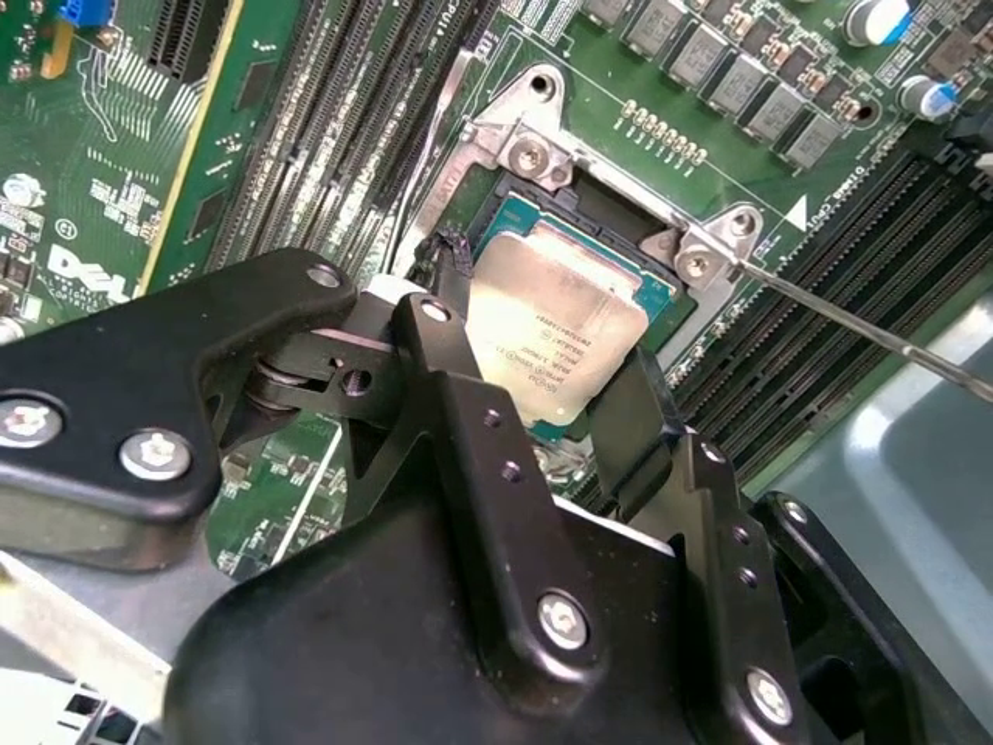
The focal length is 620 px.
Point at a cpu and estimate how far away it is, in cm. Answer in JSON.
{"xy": [557, 329], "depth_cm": 14.7}
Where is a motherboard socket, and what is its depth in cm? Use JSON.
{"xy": [536, 155], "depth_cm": 13.3}
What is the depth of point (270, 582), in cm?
6.1
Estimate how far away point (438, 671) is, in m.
0.060
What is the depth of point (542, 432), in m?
0.166
